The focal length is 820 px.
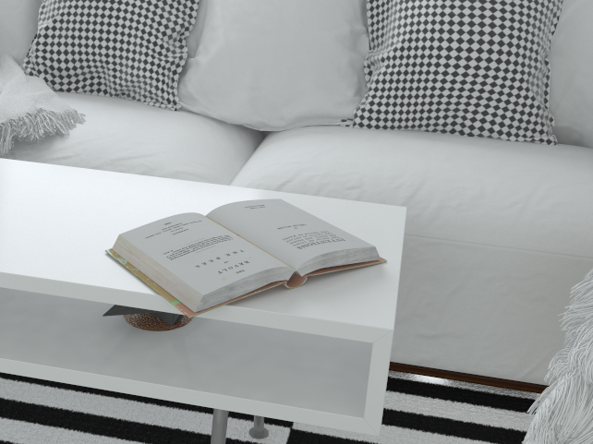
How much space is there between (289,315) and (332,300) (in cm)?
7

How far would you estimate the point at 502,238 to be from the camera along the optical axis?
170cm

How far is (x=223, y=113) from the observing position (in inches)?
84.9

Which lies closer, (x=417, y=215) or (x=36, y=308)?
(x=36, y=308)

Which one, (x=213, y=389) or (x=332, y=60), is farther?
(x=332, y=60)

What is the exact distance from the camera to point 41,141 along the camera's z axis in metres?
1.89

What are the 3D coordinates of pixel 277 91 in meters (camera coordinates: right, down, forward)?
(-0.05, -0.34, 2.12)

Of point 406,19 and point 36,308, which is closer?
point 36,308

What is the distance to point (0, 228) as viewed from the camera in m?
1.22

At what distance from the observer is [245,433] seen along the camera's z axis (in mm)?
1635

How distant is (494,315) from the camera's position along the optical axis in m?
1.75

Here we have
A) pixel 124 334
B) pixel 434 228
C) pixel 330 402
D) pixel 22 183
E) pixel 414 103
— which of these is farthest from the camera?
pixel 414 103

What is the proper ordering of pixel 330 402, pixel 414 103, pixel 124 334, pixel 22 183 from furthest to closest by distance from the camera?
pixel 414 103 > pixel 22 183 > pixel 124 334 > pixel 330 402

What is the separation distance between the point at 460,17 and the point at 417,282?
0.72 meters

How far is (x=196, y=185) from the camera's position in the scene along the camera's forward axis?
147 centimetres

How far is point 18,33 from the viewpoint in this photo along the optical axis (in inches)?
91.9

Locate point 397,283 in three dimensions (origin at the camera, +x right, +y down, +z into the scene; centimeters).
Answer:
(14, 9, 115)

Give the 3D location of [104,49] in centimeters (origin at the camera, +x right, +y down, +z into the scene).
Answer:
(-52, -47, 221)

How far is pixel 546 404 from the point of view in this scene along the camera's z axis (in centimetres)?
100

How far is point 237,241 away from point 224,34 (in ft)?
3.76

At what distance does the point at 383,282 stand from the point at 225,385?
26cm

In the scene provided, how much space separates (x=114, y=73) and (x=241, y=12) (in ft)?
1.28

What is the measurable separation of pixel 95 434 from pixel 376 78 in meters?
1.10
